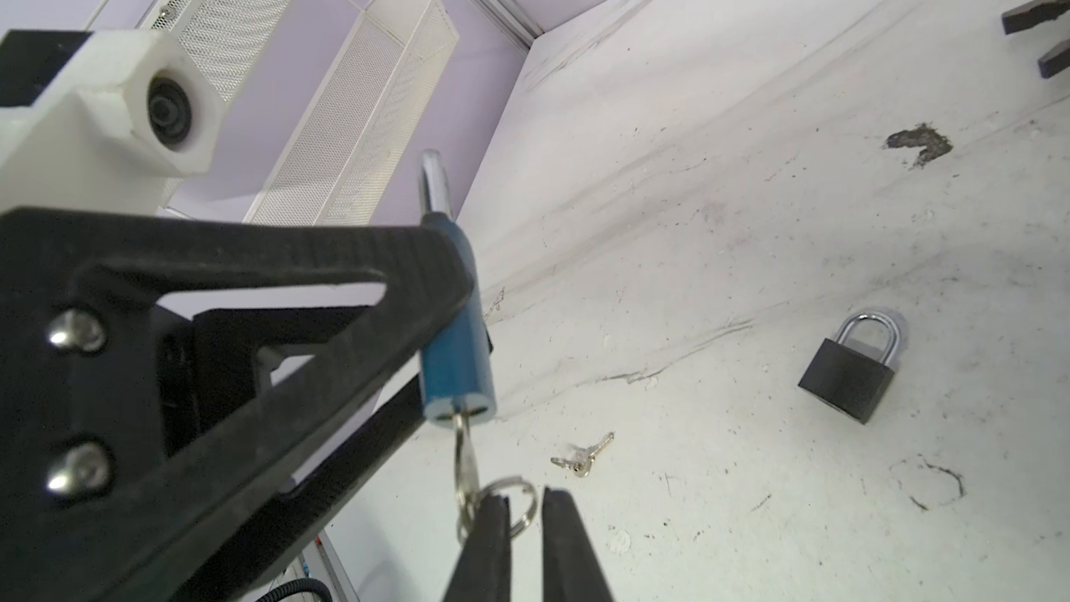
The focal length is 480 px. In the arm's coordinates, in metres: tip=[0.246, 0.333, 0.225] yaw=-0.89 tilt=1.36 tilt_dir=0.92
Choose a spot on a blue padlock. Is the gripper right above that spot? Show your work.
Blue padlock: at (455, 338)
Going straight down, the gripper lands at: (514, 515)
Error right in the picture ≈ 0.010 m (as if seen from straight overhead; perspective puts the point's pixel left of the landing spot)
Error up in the picture ≈ 0.022 m
Picture right, in the arm's axes = (cos(yaw), sin(yaw)) = (cos(-0.89), sin(-0.89)) = (0.629, -0.777)
Picture up, in the arm's axes = (-sin(yaw), cos(yaw)) = (0.777, 0.629)
Move = error right · picture right + error up · picture up = 0.010 · (0.629, -0.777) + 0.022 · (0.777, 0.629) = (0.023, 0.006) m
New position = tip + move = (0.246, 0.333) + (0.023, 0.006) = (0.269, 0.339) m
Length of the move = √(0.023² + 0.006²) = 0.024 m
Lined up (within 0.02 m)? 0.024 ≥ 0.02, so no
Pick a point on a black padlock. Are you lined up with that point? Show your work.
Black padlock: at (847, 375)
Going straight down, the gripper lands at: (514, 515)
Error right in the picture ≈ 0.032 m
Error up in the picture ≈ 0.091 m
Picture right, in the arm's axes = (cos(yaw), sin(yaw)) = (cos(-0.89), sin(-0.89)) = (0.629, -0.777)
Picture up, in the arm's axes = (-sin(yaw), cos(yaw)) = (0.777, 0.629)
Move = error right · picture right + error up · picture up = 0.032 · (0.629, -0.777) + 0.091 · (0.777, 0.629) = (0.091, 0.032) m
New position = tip + move = (0.246, 0.333) + (0.091, 0.032) = (0.337, 0.365) m
Length of the move = √(0.091² + 0.032²) = 0.096 m
Lined up (within 0.02 m)? 0.096 ≥ 0.02, so no
